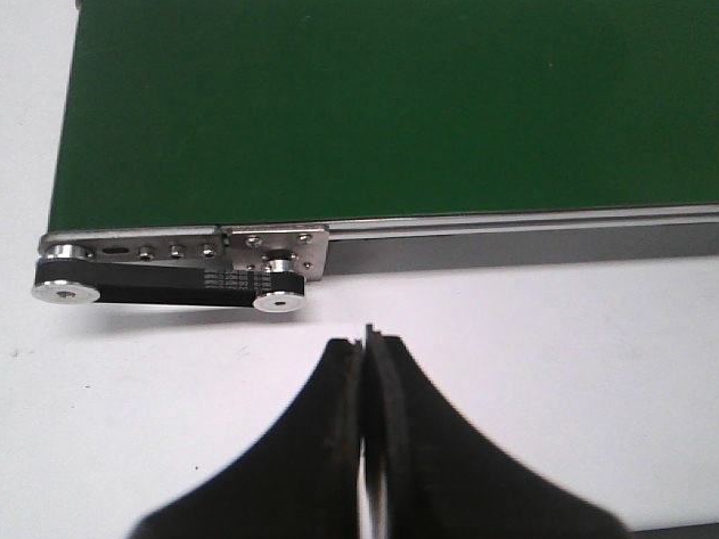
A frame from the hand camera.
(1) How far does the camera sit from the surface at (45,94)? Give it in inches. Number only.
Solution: 14.4
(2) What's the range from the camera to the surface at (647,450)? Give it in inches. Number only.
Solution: 12.5
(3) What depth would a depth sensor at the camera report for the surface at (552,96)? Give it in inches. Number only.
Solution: 12.5
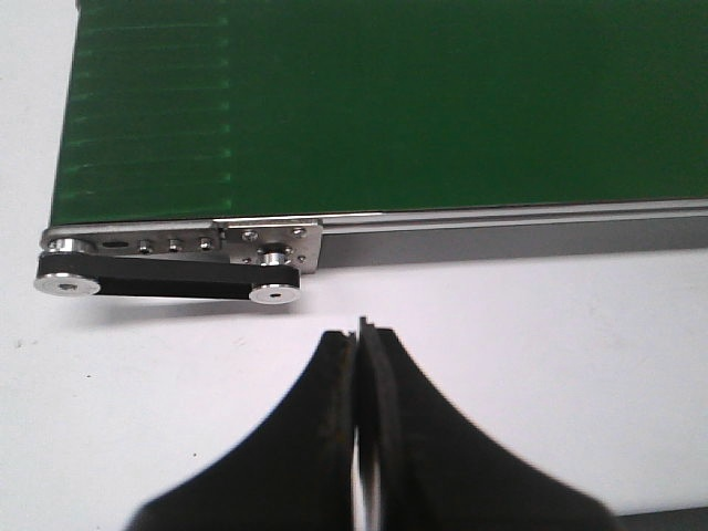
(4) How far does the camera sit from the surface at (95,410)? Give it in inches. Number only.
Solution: 11.4
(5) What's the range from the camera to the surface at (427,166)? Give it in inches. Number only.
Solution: 11.6
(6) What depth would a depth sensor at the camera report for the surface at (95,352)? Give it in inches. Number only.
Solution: 11.9
